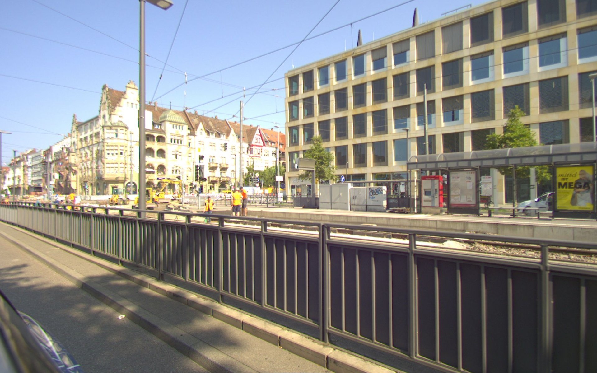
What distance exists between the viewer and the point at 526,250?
27.3 feet

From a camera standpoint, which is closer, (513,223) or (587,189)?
(513,223)

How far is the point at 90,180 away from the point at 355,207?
2954 inches

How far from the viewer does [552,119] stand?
2727 centimetres

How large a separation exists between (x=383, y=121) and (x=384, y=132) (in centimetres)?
131

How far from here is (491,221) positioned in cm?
1109

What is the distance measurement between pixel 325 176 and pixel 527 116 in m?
19.4

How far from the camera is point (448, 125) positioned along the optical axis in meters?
32.9

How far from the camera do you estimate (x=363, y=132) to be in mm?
39401

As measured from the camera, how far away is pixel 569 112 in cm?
2652

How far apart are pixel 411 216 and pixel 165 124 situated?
70026 millimetres

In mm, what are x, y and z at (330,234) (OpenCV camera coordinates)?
(1240, 1783, 11862)

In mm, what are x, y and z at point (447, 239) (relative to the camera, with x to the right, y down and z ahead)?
(4609, 1598, 9664)

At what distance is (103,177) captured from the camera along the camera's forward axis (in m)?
64.8

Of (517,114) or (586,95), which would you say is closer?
(517,114)

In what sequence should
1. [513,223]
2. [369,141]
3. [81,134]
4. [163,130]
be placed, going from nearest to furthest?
1. [513,223]
2. [369,141]
3. [163,130]
4. [81,134]

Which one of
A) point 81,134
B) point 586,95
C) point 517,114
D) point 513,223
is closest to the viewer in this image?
point 513,223

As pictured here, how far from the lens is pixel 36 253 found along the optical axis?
22.2 ft

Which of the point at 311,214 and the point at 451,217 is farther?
the point at 311,214

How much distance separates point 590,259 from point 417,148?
95.8ft

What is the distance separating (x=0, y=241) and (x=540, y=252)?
15166mm

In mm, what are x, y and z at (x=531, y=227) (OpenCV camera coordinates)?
(7626, 1294, 10278)

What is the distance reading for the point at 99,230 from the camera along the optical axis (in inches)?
231
